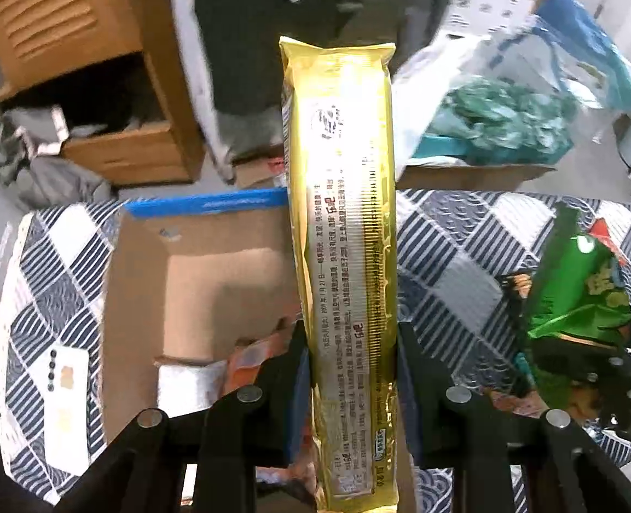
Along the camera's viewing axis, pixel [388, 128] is 9.6 centimeters out.
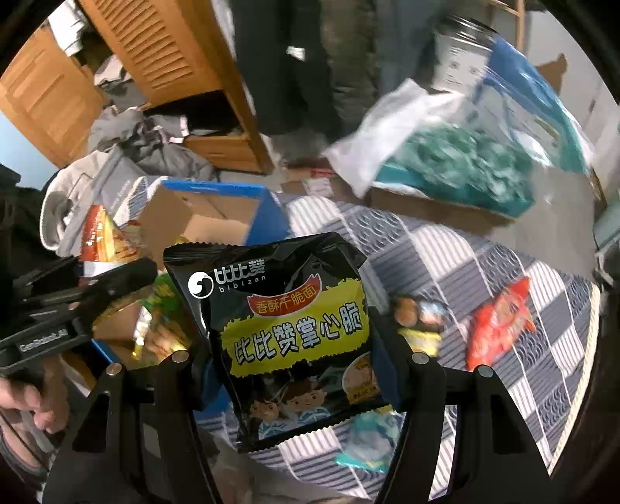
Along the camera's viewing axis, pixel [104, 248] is 11.6 centimeters out.
